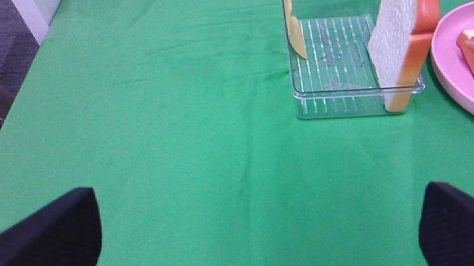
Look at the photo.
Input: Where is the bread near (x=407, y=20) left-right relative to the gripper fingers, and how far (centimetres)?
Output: right by 14
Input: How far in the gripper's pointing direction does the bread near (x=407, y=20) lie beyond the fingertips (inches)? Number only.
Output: 11
